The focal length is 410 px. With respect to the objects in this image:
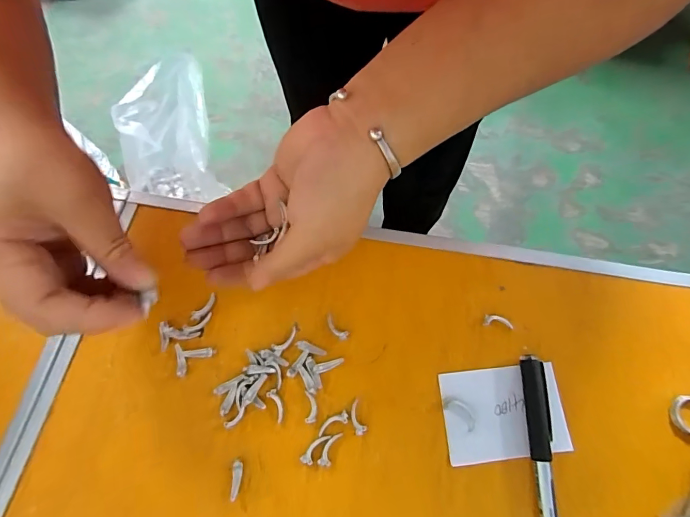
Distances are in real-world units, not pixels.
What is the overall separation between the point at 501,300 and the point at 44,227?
260 mm

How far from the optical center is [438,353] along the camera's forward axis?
26.6 cm

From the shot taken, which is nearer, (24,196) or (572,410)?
(24,196)

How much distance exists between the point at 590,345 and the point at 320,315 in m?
0.178

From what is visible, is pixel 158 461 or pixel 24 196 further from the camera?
pixel 158 461

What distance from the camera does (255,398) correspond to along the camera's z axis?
0.263 m

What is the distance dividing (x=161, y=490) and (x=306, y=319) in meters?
0.128

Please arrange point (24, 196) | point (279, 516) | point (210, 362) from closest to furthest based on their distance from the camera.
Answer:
point (24, 196), point (279, 516), point (210, 362)

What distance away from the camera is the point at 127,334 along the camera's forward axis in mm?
283

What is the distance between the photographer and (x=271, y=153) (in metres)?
1.076

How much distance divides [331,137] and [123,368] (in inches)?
8.02

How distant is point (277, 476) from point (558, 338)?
196mm

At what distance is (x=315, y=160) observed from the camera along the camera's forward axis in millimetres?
208

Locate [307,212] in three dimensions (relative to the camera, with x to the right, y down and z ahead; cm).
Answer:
(-1.9, -2.3, 20.7)

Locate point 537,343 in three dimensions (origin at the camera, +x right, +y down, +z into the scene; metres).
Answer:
(0.126, 0.055, 0.263)

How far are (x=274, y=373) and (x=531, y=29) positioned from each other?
242 millimetres

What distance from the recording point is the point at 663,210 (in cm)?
103.2

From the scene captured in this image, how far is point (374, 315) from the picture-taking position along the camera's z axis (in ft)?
0.896

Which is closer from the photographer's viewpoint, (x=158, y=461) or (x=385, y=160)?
(x=385, y=160)

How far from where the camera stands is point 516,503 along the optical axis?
0.775 feet

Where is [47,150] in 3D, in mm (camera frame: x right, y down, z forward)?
(-147, -54, 207)

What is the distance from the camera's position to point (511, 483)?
24.0 cm

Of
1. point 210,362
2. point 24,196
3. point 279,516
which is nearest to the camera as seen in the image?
point 24,196
